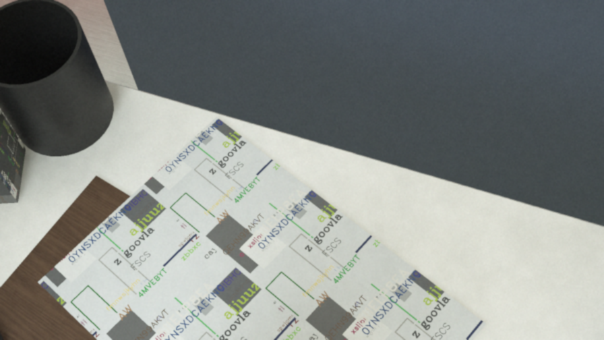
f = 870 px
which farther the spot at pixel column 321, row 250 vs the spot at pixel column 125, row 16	The spot at pixel column 125, row 16
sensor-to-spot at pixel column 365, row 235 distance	720 millimetres
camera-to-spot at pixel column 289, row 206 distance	737 millimetres
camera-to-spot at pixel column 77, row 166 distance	769 millimetres
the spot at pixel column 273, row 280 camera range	705 millimetres
